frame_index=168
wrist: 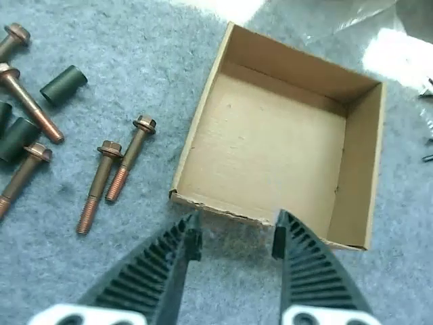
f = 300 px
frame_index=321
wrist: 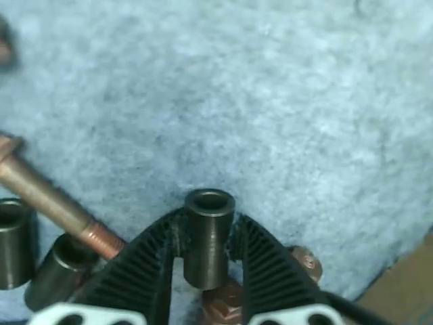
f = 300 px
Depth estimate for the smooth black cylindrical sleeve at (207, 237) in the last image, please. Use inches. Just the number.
4.2
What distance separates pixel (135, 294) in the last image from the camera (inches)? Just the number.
3.3
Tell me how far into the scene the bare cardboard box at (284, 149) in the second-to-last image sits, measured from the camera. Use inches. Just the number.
11.2
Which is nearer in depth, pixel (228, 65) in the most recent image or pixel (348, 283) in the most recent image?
pixel (228, 65) in the most recent image
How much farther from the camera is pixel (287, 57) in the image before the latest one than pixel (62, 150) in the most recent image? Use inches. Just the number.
6.5
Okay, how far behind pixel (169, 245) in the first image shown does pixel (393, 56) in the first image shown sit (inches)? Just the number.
9.5
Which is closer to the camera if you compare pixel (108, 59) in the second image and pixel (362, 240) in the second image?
pixel (108, 59) in the second image
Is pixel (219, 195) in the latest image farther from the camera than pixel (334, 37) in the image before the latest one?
no
